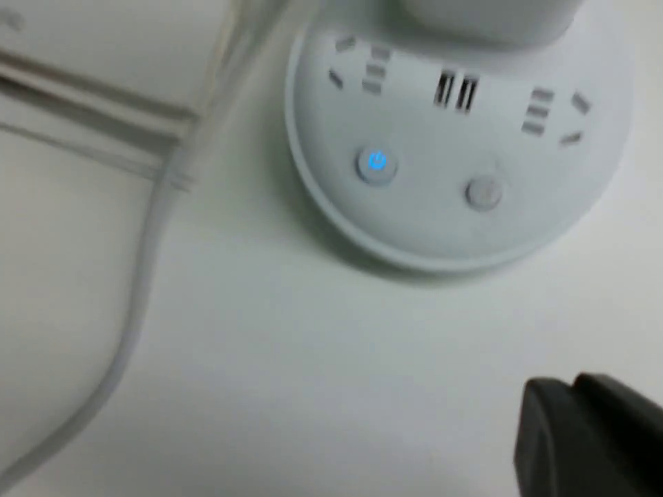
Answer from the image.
Input: So is the spot at pixel [476, 407] further from the camera than 10 cm, would you say?
A) No B) Yes
Output: B) Yes
Input: If you measured straight from the spot at pixel [476, 407] to the spot at pixel [184, 59] with a ruler, what would you get?
A) 19 cm B) 12 cm
Output: A) 19 cm
Input: I need to know if the spot at pixel [607, 129] is closer than 40 cm to the camera.
A) No B) Yes
Output: B) Yes
Input: Estimate the camera's range to the spot at pixel [184, 59].
A) 26 cm B) 52 cm C) 6 cm D) 13 cm
Output: A) 26 cm
Input: At what distance from the camera does the spot at pixel [318, 247] appear?
A) 28 cm B) 50 cm
Output: A) 28 cm
Input: Find the depth of the spot at pixel [260, 406].
A) 28 cm B) 5 cm C) 9 cm D) 16 cm
Output: A) 28 cm
